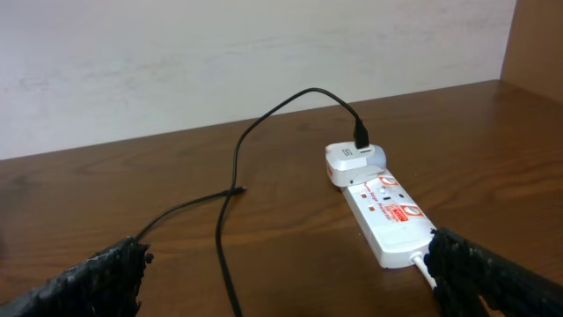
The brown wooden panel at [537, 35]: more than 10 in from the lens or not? yes
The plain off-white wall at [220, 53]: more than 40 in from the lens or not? no
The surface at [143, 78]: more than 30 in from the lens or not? no
